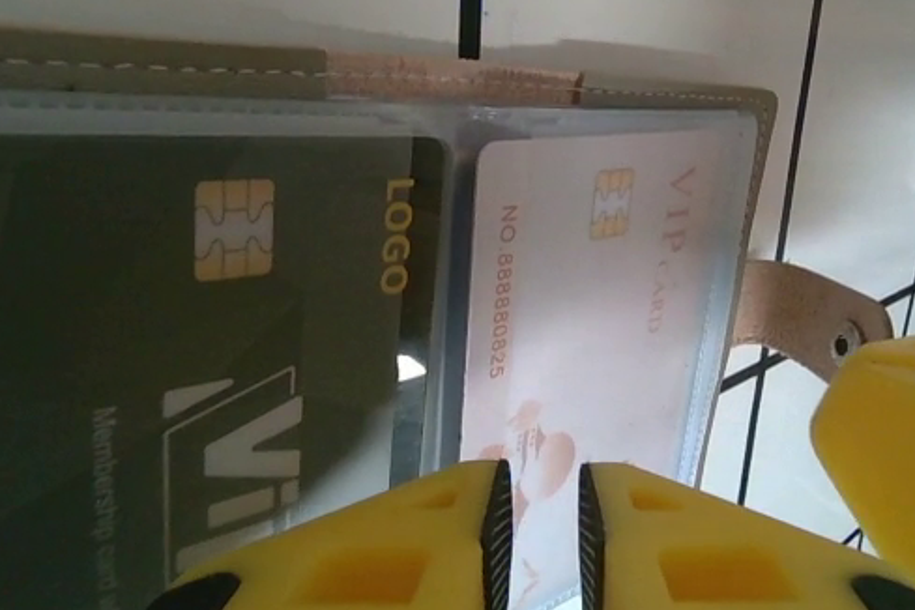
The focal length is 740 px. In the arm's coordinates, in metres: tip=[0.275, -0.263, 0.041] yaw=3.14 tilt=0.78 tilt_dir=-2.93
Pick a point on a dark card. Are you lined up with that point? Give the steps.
Dark card: pixel (165, 334)
Going straight down, the gripper lands at: (440, 423)
Error right in the picture ≈ -0.035 m
Error up in the picture ≈ 0.026 m
Picture right, in the arm's axes = (cos(yaw), sin(yaw)) = (cos(3.14), sin(3.14)) = (-1.000, 0.002)
Picture up, in the arm's axes = (-sin(yaw), cos(yaw)) = (-0.002, -1.000)
Move = error right × picture right + error up × picture up = -0.035 × (-1.000, 0.002) + 0.026 × (-0.002, -1.000) = (0.035, -0.026) m
New position = tip + move = (0.275, -0.263) + (0.035, -0.026) = (0.310, -0.289) m
Distance to move = √(0.035² + (-0.026)²) = 0.044 m
Lined up (within 0.02 m)? 0.044 ≥ 0.02, so no
